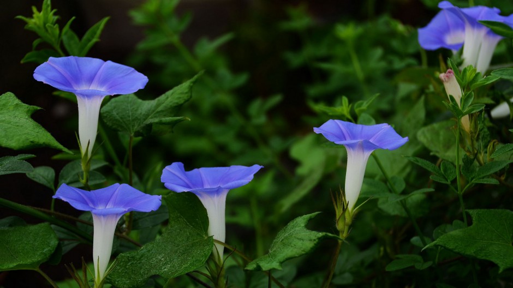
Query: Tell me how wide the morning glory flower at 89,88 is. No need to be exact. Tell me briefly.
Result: Roughly 2 in.
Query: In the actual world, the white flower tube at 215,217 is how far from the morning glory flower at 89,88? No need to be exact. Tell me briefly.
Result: It's about 4 in.
